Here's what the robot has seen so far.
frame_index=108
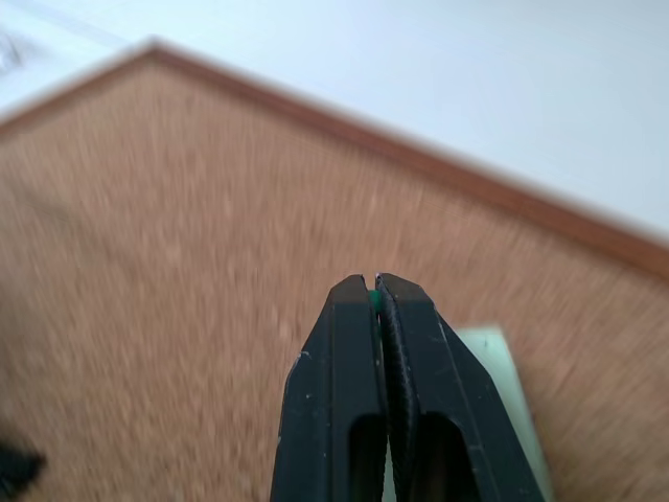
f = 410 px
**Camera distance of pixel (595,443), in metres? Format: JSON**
{"value_m": 0.099}

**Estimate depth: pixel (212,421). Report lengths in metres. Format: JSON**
{"value_m": 0.111}

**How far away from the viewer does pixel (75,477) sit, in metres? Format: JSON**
{"value_m": 0.105}

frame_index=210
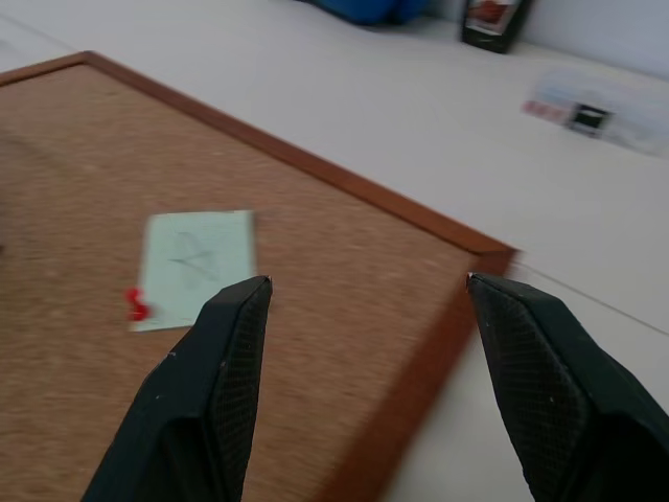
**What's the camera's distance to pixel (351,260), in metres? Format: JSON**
{"value_m": 0.209}

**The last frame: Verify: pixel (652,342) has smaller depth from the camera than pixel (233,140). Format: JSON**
{"value": true}

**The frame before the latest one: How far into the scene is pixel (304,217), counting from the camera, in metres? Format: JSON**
{"value_m": 0.157}

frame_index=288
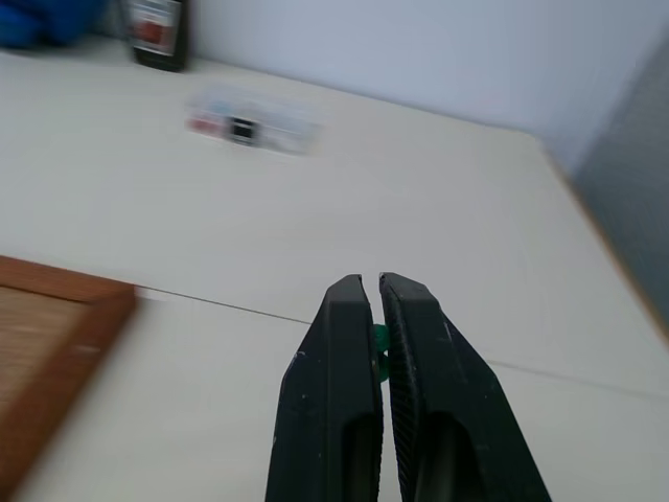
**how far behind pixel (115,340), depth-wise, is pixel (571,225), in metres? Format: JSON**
{"value_m": 0.212}

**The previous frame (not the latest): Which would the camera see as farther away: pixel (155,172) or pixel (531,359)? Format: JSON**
{"value": "pixel (155,172)"}

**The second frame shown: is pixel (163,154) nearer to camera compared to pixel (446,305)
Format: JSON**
{"value": false}

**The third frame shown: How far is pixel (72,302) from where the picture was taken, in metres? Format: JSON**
{"value_m": 0.198}

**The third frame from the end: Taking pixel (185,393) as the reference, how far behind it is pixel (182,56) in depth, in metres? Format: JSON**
{"value_m": 0.138}

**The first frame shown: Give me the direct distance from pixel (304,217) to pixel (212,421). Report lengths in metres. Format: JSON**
{"value_m": 0.078}

